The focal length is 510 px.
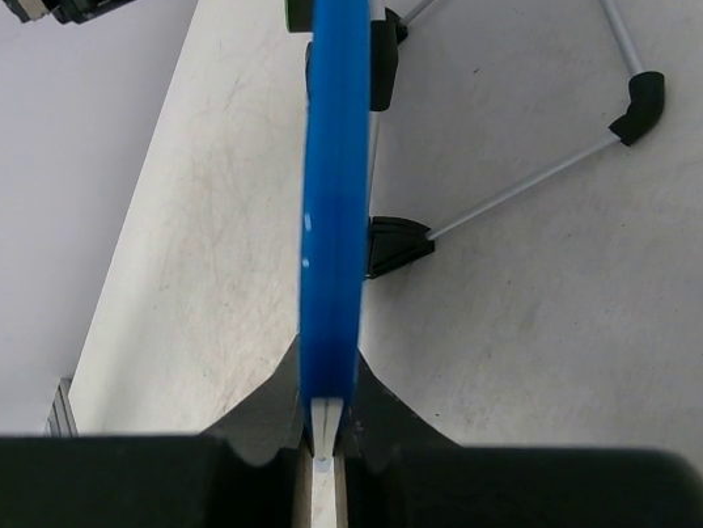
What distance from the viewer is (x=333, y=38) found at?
0.230ft

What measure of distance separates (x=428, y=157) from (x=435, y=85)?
4.4 centimetres

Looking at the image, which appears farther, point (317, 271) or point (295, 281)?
point (295, 281)

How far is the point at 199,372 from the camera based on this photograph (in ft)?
1.368

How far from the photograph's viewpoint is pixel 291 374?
10.7 cm

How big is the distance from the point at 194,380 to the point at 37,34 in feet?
1.825

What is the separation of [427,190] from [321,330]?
8.28 inches

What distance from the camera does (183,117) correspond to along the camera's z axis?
639 mm

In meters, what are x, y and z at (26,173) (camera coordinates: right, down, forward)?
(-0.456, -0.127, 0.698)

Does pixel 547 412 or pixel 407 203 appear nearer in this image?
pixel 547 412

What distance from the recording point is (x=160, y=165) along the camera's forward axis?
2.198ft

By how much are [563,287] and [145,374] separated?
443mm

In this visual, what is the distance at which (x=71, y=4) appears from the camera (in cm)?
15.7

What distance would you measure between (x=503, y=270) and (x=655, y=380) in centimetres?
7.3

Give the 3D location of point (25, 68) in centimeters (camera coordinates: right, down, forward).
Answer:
(-43.7, -26.2, 67.2)

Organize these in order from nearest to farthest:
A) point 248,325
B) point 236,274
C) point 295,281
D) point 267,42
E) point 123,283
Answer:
1. point 295,281
2. point 248,325
3. point 236,274
4. point 267,42
5. point 123,283

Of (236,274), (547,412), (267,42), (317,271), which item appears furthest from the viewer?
(267,42)

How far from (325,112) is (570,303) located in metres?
0.156

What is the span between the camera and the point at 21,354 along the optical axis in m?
0.746

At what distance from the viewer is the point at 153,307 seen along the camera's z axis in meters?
0.543

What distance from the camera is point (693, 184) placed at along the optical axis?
174 millimetres

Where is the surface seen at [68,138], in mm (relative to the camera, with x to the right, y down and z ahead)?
(-405, -180, 718)

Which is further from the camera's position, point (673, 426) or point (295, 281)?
point (295, 281)
